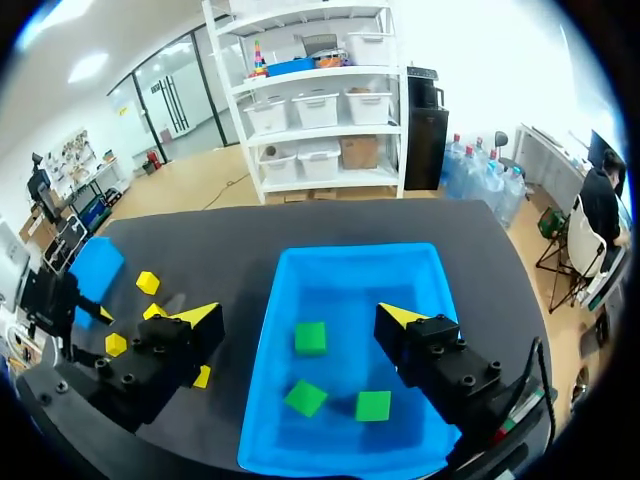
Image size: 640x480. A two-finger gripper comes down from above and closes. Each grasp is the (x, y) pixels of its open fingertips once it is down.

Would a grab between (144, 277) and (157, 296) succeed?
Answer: Yes

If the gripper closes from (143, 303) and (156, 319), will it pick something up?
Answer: No

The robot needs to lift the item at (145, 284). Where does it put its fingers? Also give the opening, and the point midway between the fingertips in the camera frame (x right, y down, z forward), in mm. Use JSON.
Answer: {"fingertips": [[143, 298], [157, 273]], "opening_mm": 57, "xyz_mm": [-290, 97, 304]}

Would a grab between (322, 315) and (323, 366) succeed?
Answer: Yes

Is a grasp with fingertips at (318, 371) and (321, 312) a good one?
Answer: Yes

